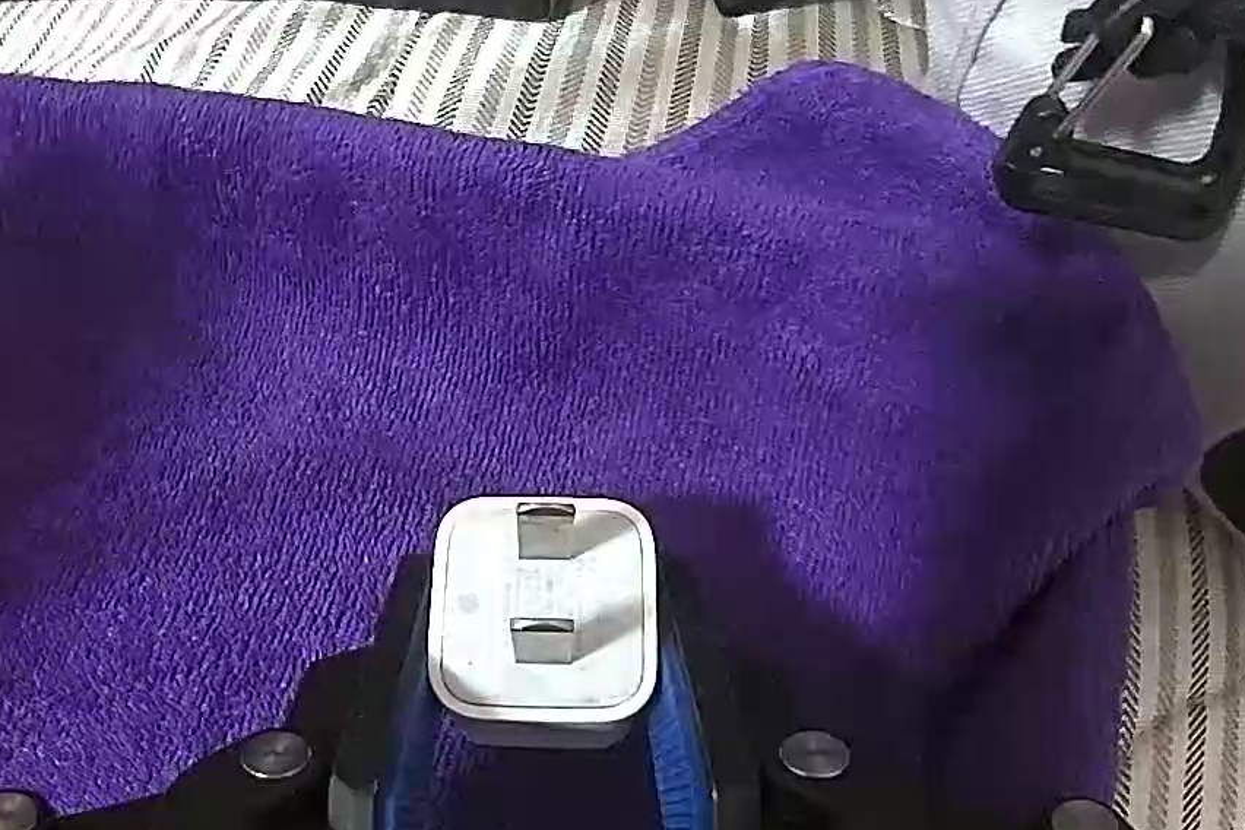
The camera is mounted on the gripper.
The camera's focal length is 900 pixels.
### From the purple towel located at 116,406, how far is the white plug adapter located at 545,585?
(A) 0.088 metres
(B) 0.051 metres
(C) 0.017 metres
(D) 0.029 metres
(A) 0.088 metres

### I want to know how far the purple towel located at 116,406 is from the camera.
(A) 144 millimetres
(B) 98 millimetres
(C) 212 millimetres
(A) 144 millimetres

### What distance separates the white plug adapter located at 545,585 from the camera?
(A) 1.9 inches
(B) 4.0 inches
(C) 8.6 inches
(B) 4.0 inches

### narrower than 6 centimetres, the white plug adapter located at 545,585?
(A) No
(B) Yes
(B) Yes

